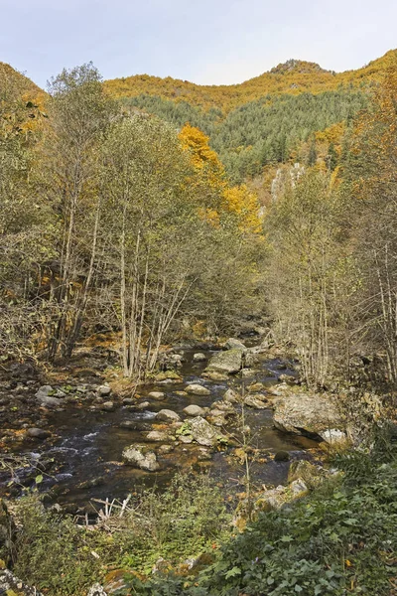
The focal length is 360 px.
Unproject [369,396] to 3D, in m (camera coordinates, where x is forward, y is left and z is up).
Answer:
(10.09, -4.79, -2.76)

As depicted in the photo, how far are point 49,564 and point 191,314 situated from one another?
71.2ft

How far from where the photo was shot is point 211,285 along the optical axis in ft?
92.7

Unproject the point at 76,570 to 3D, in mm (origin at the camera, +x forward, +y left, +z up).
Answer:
(4648, 1565, -3507)

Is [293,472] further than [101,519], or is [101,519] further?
[293,472]

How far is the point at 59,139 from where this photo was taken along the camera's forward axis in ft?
57.4

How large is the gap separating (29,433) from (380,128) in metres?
16.4

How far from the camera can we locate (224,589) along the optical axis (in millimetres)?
3594

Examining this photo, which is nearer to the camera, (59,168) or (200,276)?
(59,168)

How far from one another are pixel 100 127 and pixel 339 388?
53.4 feet

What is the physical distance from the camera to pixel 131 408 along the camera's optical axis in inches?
546

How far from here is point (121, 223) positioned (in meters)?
17.5

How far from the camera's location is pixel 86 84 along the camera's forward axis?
17359 millimetres

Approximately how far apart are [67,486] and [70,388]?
23.3 feet

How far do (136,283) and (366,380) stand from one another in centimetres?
1119

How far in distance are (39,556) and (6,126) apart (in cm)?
1537

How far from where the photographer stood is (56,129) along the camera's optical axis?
17.5m

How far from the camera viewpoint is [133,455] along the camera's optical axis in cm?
974

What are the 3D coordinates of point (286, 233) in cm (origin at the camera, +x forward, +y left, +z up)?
(1666, -405, 295)

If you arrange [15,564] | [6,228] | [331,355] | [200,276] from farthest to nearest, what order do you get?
1. [200,276]
2. [331,355]
3. [6,228]
4. [15,564]

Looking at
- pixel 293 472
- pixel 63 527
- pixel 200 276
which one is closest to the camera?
pixel 63 527

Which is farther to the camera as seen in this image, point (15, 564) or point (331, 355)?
point (331, 355)

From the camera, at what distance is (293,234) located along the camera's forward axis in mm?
15641
